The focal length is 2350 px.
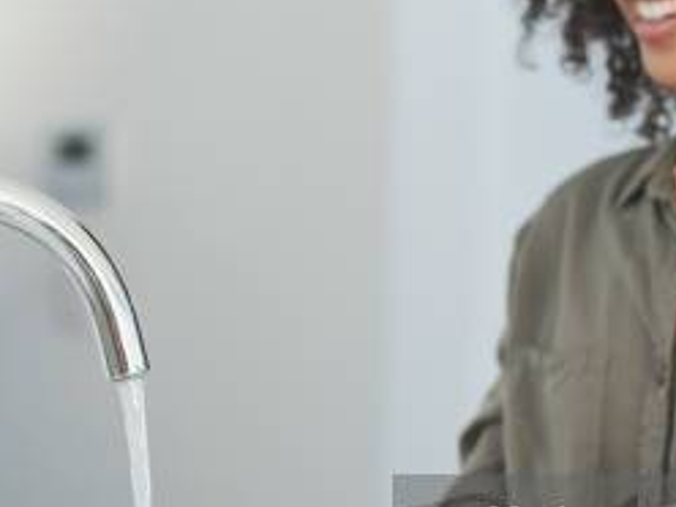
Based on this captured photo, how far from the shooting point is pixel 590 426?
1.73m

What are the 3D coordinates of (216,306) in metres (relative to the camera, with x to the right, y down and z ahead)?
(-0.17, 0.07, 3.31)

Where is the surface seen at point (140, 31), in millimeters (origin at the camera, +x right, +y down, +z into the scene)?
(-291, -326, 3459)

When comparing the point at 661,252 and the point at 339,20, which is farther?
the point at 339,20

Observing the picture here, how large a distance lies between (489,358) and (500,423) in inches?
49.2

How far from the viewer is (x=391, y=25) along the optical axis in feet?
10.3

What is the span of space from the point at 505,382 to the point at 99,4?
1852 mm

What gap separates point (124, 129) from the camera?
3484 mm

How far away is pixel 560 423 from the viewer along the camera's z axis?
176 cm

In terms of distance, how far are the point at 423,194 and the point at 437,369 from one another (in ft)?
0.76

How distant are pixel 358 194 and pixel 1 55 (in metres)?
0.79

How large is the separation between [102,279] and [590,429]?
26.0 inches

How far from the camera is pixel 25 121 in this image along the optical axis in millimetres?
3633

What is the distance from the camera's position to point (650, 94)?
6.70ft

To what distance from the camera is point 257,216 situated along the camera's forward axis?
129 inches

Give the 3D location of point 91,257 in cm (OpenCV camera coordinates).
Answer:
(-12, 0, 115)

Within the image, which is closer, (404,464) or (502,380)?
(502,380)

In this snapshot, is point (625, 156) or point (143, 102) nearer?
point (625, 156)

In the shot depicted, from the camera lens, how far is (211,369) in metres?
3.31

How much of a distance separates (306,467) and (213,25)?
65 cm

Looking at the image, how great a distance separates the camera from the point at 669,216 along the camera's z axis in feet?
5.78
